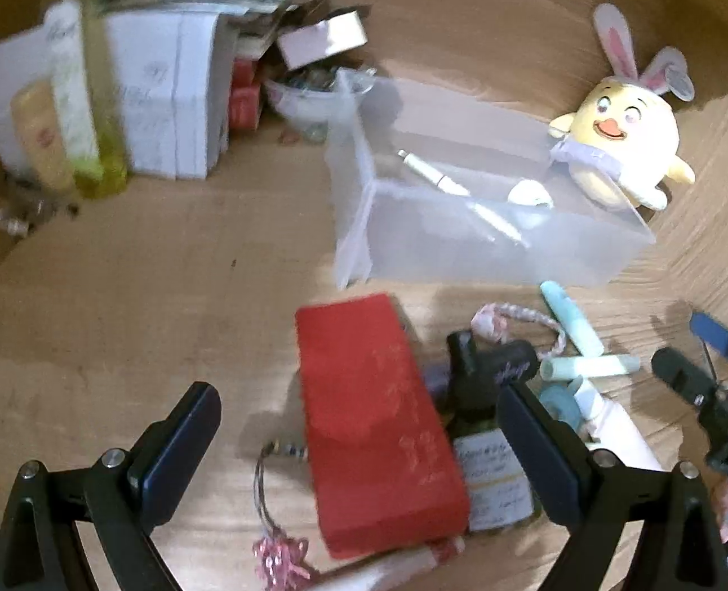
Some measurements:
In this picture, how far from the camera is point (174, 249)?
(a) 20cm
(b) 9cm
a
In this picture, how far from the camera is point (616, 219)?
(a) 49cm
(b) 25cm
b
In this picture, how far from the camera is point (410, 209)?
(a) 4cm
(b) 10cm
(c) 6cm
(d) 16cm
d
